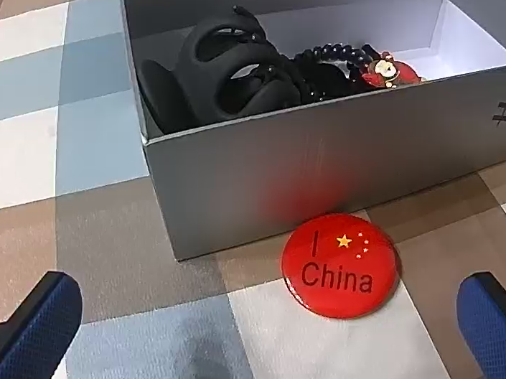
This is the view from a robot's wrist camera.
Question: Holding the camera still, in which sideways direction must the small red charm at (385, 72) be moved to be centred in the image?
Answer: left

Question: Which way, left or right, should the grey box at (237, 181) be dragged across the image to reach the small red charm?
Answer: right

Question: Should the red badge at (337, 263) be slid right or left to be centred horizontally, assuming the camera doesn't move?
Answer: left

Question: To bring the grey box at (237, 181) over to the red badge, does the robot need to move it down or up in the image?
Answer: down

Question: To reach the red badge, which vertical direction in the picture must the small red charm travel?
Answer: down

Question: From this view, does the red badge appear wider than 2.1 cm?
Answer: yes

